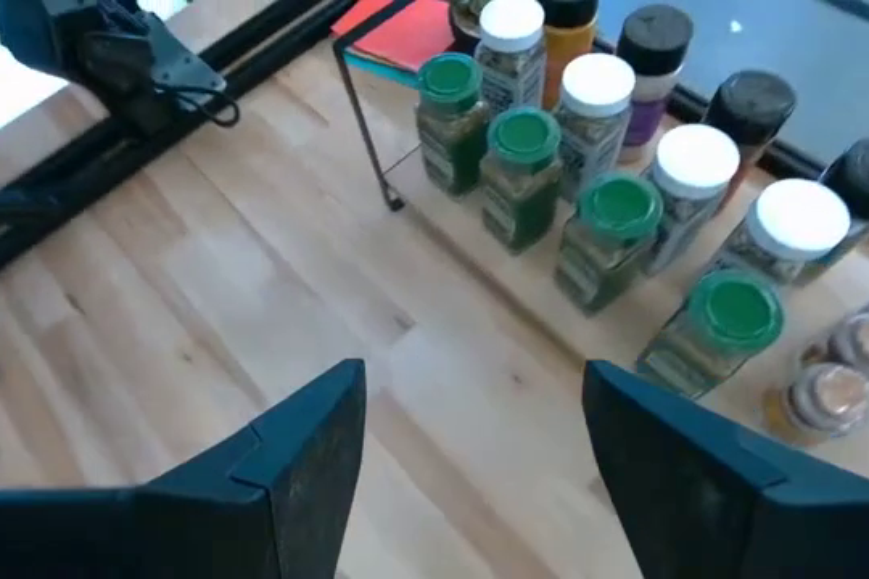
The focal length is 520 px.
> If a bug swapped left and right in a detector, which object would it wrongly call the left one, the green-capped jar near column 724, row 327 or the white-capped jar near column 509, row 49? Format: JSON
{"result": "the green-capped jar"}
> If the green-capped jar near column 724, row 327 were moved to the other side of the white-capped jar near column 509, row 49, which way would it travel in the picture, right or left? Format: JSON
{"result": "left"}
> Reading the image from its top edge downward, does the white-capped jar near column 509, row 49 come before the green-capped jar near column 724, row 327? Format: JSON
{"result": "yes"}
